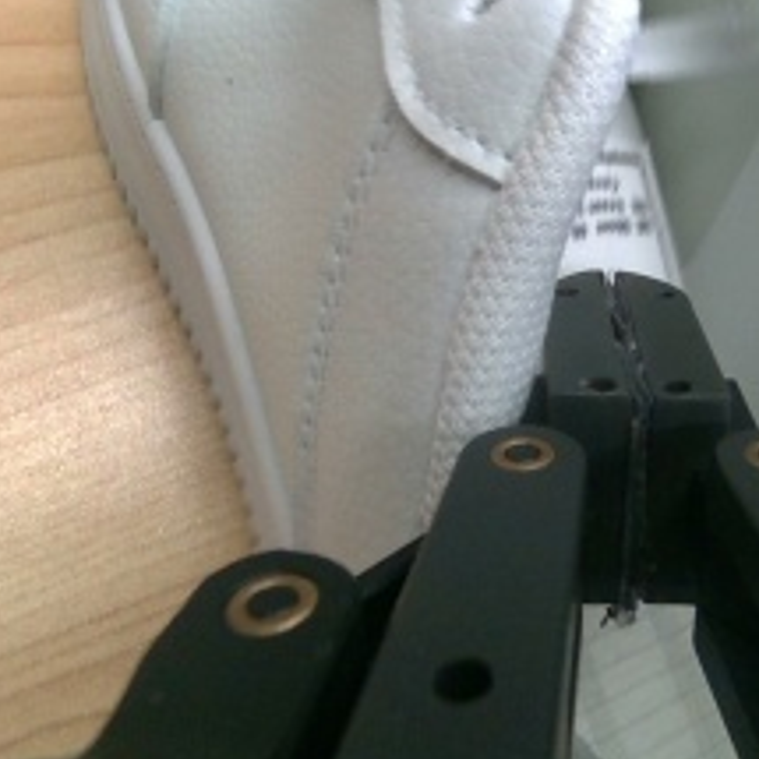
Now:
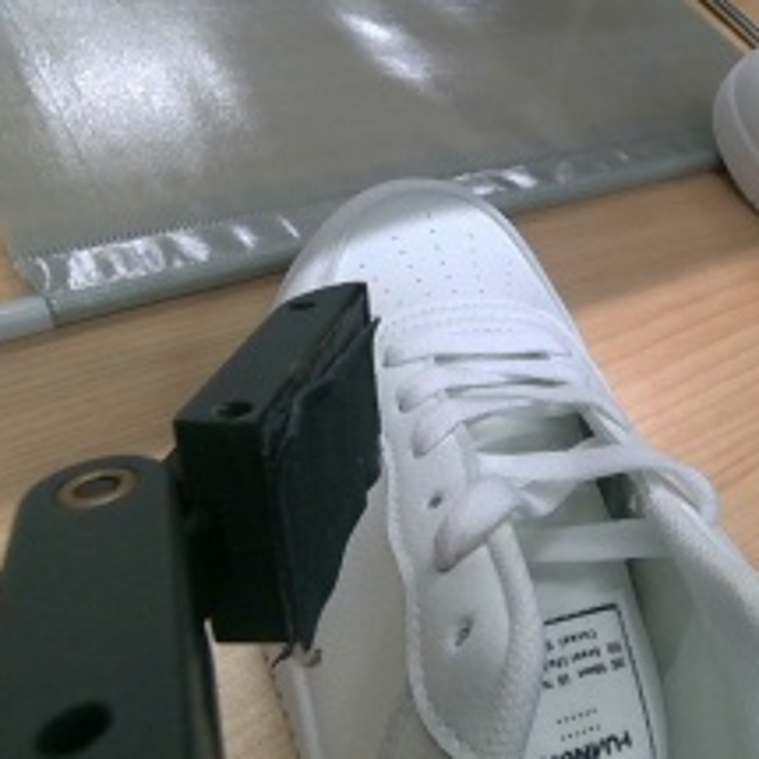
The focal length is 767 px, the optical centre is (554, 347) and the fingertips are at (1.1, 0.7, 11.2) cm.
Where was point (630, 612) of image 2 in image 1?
[654, 177]
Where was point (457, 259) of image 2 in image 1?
out of view
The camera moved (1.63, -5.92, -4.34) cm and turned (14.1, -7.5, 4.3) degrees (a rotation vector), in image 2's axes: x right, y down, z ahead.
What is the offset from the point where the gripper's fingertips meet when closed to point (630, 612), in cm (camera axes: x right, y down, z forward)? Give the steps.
Match in image 1: (654, 177)
Lens distortion: small
With the camera's turn undone = (654, 177) rotated by (-14.1, 7.5, -4.3) degrees = (749, 356)
Disparity in y = 356 - 612 = -256 px
Pixels from centre = 356 - 347 = 9 px
Depth = (focal length × move down - pixels from centre × move ahead) / disparity = (767 × (-5.92) - 9 × (-4.34)) / (-256) = (-4540.64 - (-39.06)) / (-256) = -4501.58 / (-256) = 17.6 cm
Right of the camera = (x - centre x) × depth / focal length = (630 - 554) × 17.6 / 767 = 1.7 cm
Down from the camera = (y - centre y) × depth / focal length = (612 - 347) × 17.6 / 767 = 6.1 cm
Offset = (right, down, depth) - fingertips = (1.7, 6.1, 17.6) - (1.1, 0.7, 11.2) = (0.6, 5.4, 6.4) cm
Between the fingers? no
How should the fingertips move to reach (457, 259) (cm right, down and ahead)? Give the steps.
Match in image 1: out of view, so can't triangulate
Depth ≈ 22.5 cm
Right of the camera = (x - centre x) × depth / focal length = (457 - 554) × 22.5 / 767 = -2.8 cm
Down from the camera = (y - centre y) × depth / focal length = (259 - 347) × 22.5 / 767 = -2.6 cm
Offset = (right, down, depth) - fingertips = (-2.8, -2.6, 22.5) - (1.1, 0.7, 11.2) = (-3.9, -3.3, 11.3) cm
Between the fingers? no
